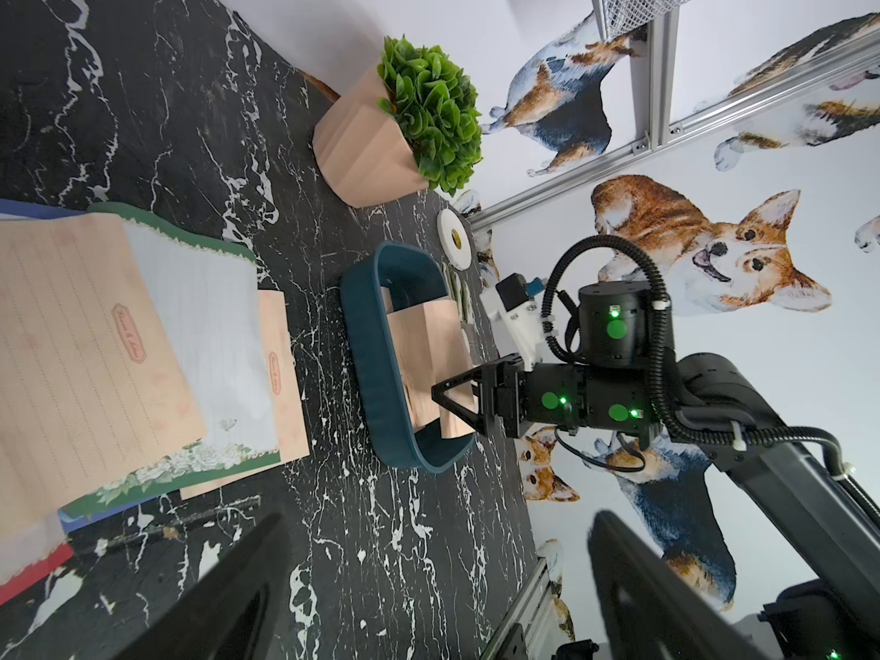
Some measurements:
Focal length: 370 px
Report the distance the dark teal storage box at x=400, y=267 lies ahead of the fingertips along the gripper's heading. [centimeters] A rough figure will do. 40 centimeters
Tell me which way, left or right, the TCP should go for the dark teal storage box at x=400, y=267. left
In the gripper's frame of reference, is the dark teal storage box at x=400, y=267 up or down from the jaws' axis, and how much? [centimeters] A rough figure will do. down: 7 centimeters
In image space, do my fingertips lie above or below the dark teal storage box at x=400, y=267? below
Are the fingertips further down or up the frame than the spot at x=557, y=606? up
